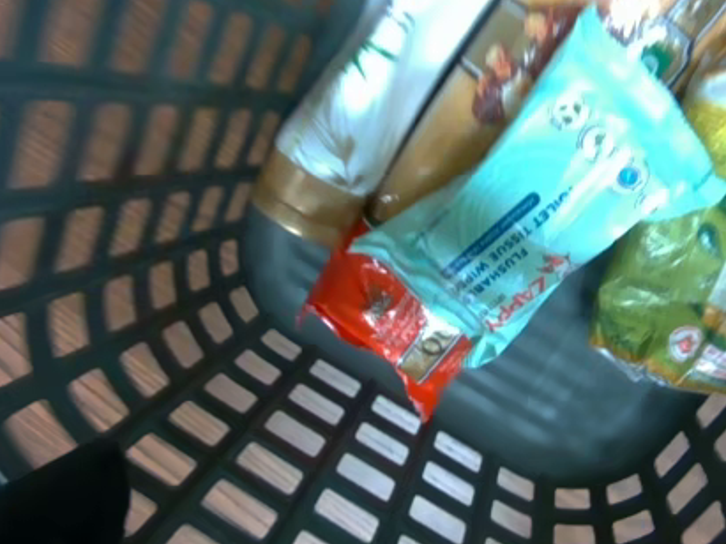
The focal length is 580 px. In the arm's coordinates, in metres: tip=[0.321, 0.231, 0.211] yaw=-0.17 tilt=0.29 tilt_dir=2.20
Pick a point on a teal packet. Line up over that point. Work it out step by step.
Teal packet: pixel (597, 166)
Where the gripper would land: (487, 270)
Offset right in the picture ≈ 0.038 m
Offset up in the picture ≈ 0.041 m
Picture right, in the arm's axes = (cos(yaw), sin(yaw)) = (cos(-0.17), sin(-0.17)) = (0.986, -0.169)
Picture up, in the arm's axes = (-sin(yaw), cos(yaw)) = (0.169, 0.986)
Move = offset right × picture right + offset up × picture up = 0.038 × (0.986, -0.169) + 0.041 × (0.169, 0.986) = (0.044, 0.034) m
Target = tip + move = (0.321, 0.231) + (0.044, 0.034) = (0.365, 0.265) m
Distance to move = √(0.044² + 0.034²) = 0.056 m
Lined up before moving (within 0.02 m)? 0.056 ≥ 0.02, so no
